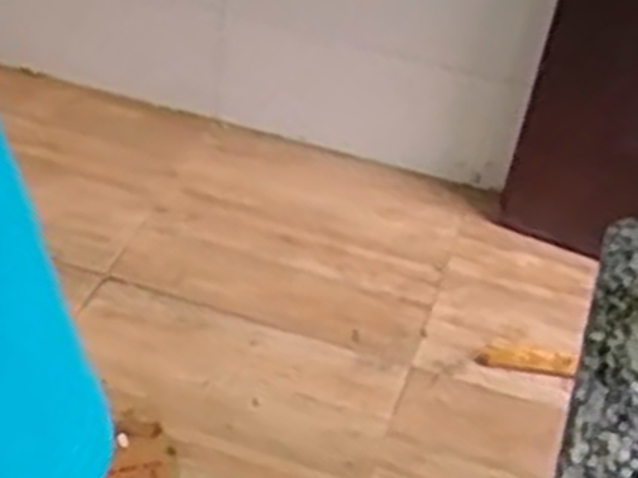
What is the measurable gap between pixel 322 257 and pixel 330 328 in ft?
0.609

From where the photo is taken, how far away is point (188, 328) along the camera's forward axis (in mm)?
1984

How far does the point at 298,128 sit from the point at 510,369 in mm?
742

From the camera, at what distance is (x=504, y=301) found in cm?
217.5

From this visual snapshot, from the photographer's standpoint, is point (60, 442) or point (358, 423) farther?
point (358, 423)

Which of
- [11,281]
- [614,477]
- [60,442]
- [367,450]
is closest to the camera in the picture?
[11,281]

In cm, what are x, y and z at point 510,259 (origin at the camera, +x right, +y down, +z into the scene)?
(36.7, 4.1, 222.7)

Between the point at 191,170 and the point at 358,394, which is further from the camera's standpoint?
the point at 191,170

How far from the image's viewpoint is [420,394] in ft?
6.357

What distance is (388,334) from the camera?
79.85 inches

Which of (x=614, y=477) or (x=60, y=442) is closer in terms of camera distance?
(x=60, y=442)

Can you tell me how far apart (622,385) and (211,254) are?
131.8 centimetres

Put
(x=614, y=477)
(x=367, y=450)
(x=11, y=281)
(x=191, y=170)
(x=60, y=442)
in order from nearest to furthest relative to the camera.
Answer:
(x=11, y=281) < (x=60, y=442) < (x=614, y=477) < (x=367, y=450) < (x=191, y=170)

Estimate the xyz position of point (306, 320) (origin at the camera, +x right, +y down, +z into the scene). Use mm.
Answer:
(-23, 148, 2044)

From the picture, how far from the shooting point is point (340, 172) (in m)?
2.361

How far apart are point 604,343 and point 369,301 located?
1.148 meters

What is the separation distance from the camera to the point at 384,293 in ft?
6.874

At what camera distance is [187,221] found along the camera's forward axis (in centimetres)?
223.7

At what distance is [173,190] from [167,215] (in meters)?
0.084

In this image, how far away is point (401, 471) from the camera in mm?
1788

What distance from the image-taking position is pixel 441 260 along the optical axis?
2.252 metres

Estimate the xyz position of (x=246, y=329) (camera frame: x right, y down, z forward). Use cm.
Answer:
(-13.0, 16.2, 201.6)

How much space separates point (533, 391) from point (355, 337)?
0.316 meters
